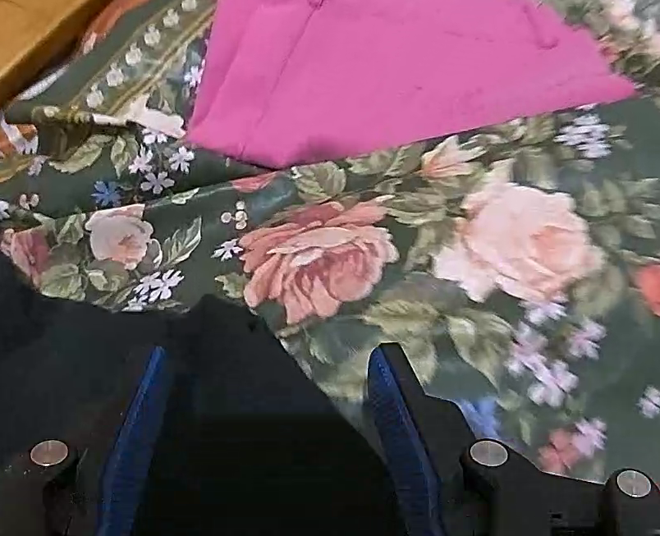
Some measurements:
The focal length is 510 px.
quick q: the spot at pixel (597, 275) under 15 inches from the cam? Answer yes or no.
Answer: Yes
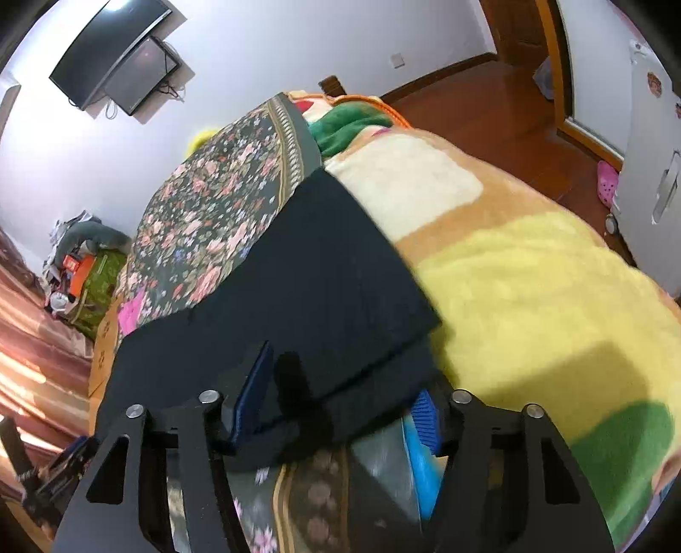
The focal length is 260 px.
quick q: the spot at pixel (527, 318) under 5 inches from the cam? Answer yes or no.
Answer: Yes
